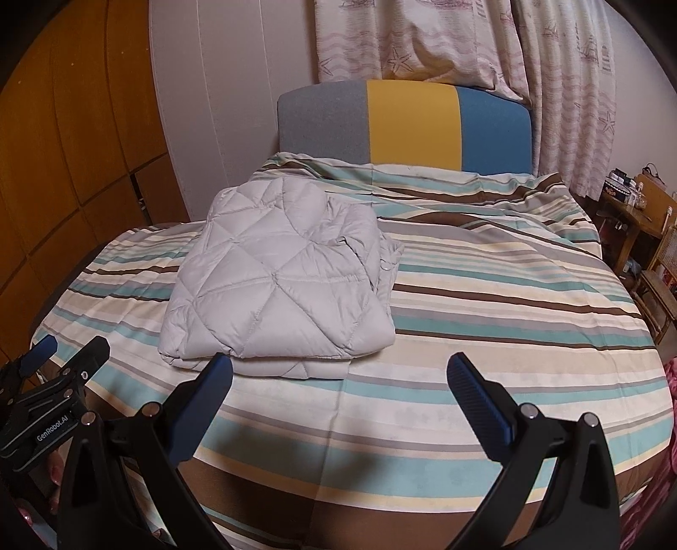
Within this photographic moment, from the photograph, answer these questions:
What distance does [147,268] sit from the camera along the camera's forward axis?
483 mm

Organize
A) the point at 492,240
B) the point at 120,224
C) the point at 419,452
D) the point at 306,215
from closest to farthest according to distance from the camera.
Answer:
the point at 419,452 < the point at 306,215 < the point at 492,240 < the point at 120,224

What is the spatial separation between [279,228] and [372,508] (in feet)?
1.088

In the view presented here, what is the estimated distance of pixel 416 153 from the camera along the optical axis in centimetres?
89.9

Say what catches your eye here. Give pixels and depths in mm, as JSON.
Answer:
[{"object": "striped cover", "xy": [487, 296], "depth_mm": 366}]

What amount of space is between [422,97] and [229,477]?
46.92 inches

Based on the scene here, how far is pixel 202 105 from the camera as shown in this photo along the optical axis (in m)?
1.116

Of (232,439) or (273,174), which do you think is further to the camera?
(273,174)

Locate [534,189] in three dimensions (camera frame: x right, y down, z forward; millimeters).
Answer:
(754, -366, 754)

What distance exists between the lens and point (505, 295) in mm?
362

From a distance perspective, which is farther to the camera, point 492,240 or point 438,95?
point 438,95

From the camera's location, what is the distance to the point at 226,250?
301mm

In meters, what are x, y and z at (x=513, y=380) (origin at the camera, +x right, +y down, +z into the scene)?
(0.213, 0.118, 0.252)

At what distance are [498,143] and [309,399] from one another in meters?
1.141

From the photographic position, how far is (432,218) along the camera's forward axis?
0.535 metres

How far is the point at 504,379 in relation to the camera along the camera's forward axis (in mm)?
255

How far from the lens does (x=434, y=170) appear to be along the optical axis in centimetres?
90.5

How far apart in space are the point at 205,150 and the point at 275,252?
1.509 m
